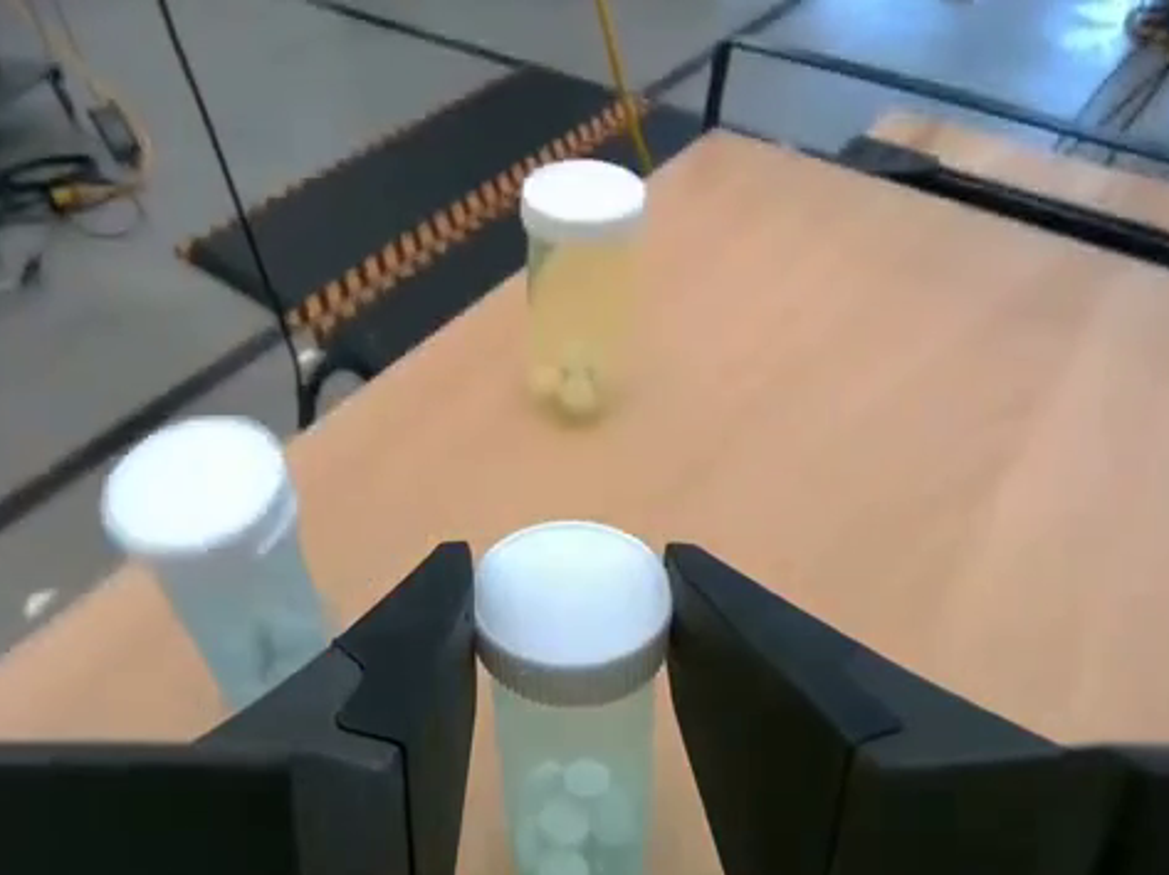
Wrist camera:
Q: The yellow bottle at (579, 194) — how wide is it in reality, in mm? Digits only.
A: 25
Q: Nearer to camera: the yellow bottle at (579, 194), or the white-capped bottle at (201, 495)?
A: white-capped bottle
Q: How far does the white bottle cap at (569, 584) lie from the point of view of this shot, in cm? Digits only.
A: 9.9
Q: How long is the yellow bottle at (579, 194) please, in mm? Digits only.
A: 62
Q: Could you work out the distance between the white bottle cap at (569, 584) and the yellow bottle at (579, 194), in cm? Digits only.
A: 10.3
